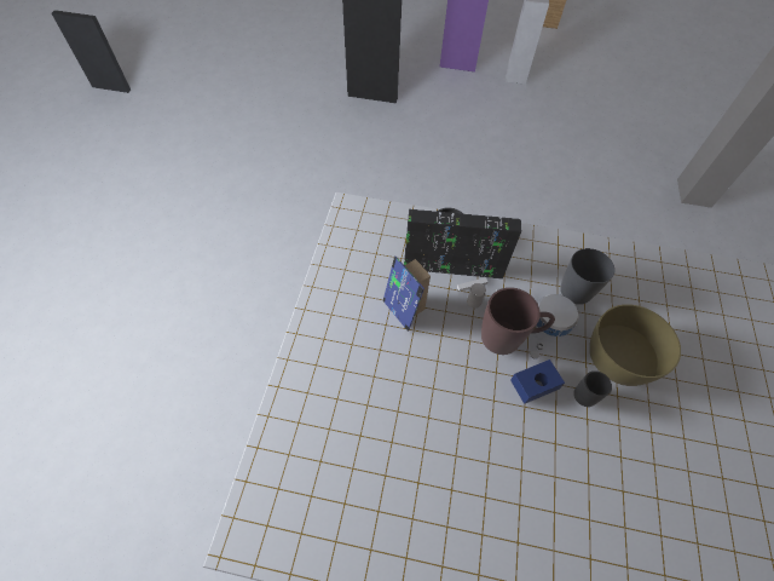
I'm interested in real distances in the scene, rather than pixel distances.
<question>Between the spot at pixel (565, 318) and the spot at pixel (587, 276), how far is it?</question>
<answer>approx. 14 cm</answer>
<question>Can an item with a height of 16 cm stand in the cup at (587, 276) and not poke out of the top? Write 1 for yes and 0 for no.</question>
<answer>0</answer>
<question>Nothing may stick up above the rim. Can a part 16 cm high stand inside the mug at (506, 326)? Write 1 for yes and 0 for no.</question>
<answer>0</answer>
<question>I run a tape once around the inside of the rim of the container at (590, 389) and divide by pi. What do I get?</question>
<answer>approx. 4 cm</answer>
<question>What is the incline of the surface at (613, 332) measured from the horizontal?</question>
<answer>approx. 2°</answer>
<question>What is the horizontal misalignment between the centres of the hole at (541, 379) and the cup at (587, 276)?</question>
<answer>approx. 25 cm</answer>
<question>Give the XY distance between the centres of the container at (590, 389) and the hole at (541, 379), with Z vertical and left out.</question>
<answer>approx. 9 cm</answer>
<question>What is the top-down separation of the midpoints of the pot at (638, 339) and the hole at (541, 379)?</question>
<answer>approx. 19 cm</answer>
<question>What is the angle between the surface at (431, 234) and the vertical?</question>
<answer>approx. 0°</answer>
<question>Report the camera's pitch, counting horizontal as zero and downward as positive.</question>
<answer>approx. 58°</answer>
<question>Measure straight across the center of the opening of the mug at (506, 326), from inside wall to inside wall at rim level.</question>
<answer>approx. 9 cm</answer>
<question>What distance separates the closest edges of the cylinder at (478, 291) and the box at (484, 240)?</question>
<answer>approx. 5 cm</answer>
